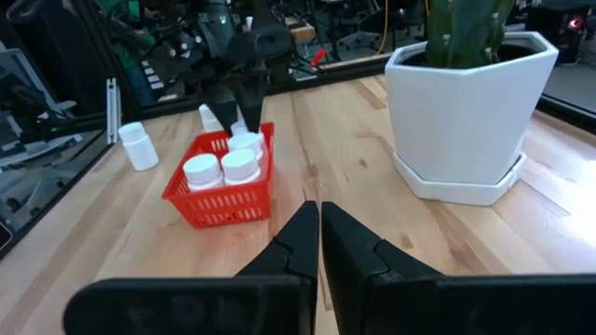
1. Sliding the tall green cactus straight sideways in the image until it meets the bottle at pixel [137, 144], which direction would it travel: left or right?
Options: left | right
left
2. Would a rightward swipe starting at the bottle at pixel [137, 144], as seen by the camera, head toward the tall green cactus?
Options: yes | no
yes
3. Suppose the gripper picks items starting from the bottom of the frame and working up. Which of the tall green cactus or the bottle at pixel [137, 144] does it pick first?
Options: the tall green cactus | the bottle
the bottle
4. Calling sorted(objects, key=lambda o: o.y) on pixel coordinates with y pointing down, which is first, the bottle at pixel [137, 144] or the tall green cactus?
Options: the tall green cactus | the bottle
the tall green cactus
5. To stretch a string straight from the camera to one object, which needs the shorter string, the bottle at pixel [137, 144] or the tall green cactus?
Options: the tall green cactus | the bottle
the tall green cactus
